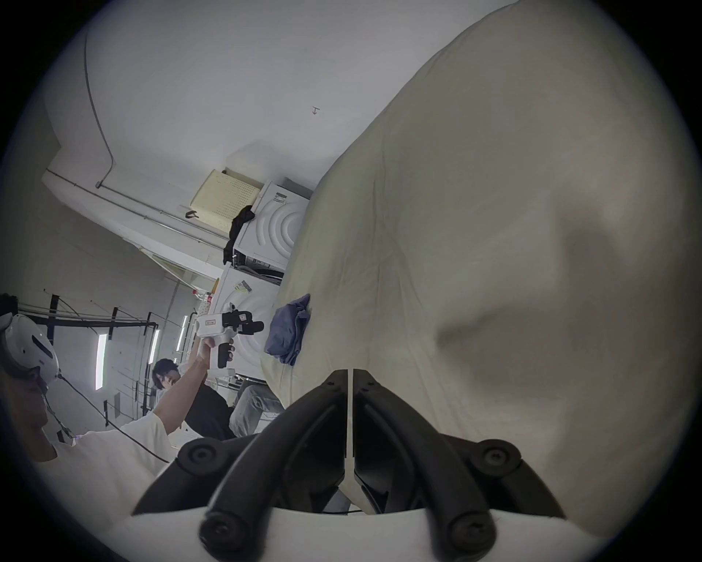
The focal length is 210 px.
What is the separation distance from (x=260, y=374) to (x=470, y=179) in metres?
1.22

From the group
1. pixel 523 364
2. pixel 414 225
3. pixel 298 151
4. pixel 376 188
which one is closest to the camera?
pixel 523 364

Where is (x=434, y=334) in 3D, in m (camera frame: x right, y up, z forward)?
(0.068, -0.043, 0.158)

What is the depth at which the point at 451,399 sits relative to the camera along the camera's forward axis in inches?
4.75

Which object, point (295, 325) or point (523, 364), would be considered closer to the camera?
point (523, 364)

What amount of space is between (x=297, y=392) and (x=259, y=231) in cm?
105.5

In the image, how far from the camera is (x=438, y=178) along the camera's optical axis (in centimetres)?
21.5

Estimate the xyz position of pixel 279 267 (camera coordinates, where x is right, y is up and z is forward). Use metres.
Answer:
(-0.425, 0.085, 1.189)

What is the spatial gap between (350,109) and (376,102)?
0.461ft

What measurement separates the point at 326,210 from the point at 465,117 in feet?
1.89

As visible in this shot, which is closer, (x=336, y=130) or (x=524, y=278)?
(x=524, y=278)

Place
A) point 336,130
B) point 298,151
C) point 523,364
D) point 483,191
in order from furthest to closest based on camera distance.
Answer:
point 298,151, point 336,130, point 483,191, point 523,364

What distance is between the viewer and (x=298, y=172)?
1.30m

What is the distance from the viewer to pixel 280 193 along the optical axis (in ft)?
4.22

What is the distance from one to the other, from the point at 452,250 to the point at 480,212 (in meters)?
0.04

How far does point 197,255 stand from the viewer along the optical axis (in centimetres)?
167.9

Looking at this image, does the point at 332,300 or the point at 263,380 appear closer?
the point at 332,300

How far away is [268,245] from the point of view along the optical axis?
117.7 cm

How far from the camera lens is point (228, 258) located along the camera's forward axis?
4.240ft

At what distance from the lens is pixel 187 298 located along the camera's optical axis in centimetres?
473.8

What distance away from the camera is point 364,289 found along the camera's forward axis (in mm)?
282

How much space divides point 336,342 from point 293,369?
0.679ft

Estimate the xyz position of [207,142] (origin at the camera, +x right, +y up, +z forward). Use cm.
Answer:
(-106.0, 102.4, 106.0)
